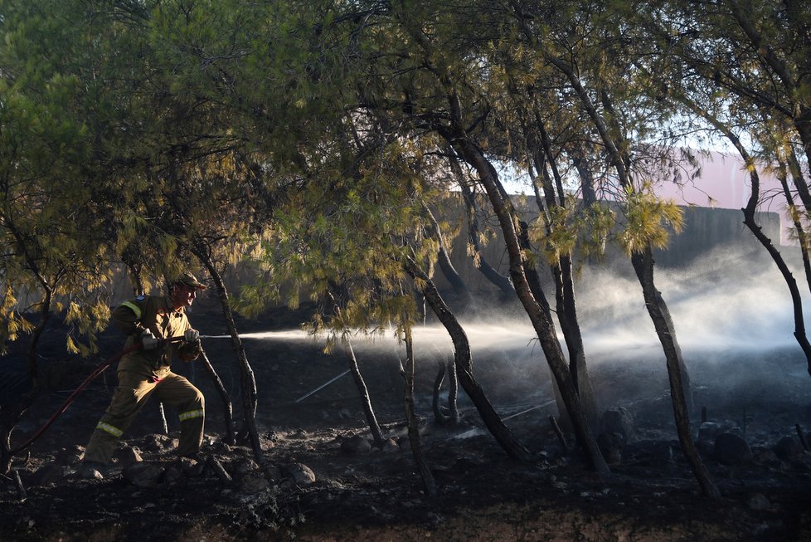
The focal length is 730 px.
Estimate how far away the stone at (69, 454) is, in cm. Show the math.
Opposite edges: (54, 460), (85, 449)
Real size ≈ 36.8 cm
Size in the image = √((85 - 54)² + (460 - 449)²) = 33 px
Depth = focal length · real size / size in the image = 730 · 36.8 / 33 = 814.1 cm
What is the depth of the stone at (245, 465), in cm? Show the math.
Opposite edges: (232, 469), (258, 465)
Real size ≈ 25.4 cm
Size in the image = √((258 - 232)² + (469 - 465)²) = 26 px
Depth = focal length · real size / size in the image = 730 · 25.4 / 26 = 713.2 cm
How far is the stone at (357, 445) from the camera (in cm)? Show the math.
Opposite edges: (339, 446), (371, 444)
Real size ≈ 37.1 cm
Size in the image = √((371 - 339)² + (446 - 444)²) = 32 px
Depth = focal length · real size / size in the image = 730 · 37.1 / 32 = 846.3 cm
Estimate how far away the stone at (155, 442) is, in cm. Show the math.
Opposite edges: (140, 445), (175, 445)
Real size ≈ 41.6 cm
Size in the image = 175 - 140 = 35 px
Depth = focal length · real size / size in the image = 730 · 41.6 / 35 = 867.7 cm
